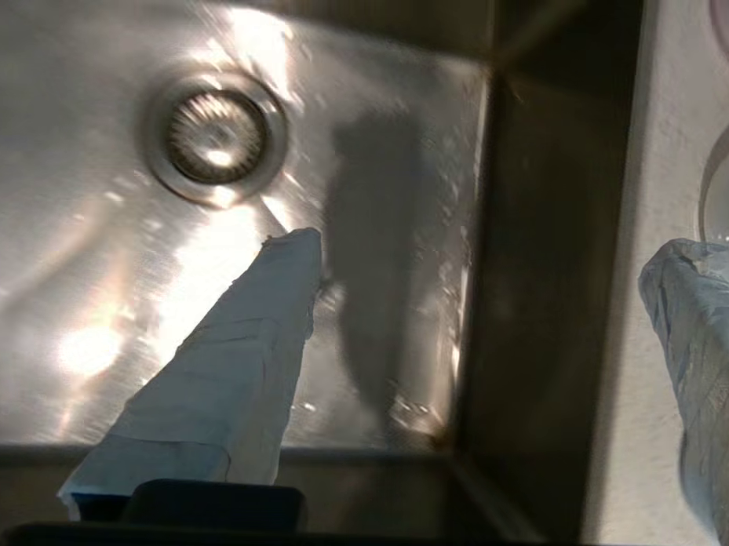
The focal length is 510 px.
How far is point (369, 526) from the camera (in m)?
0.376
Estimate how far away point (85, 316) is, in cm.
40.1
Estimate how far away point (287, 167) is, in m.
0.441
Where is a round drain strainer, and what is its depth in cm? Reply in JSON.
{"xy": [213, 140], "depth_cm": 42.5}
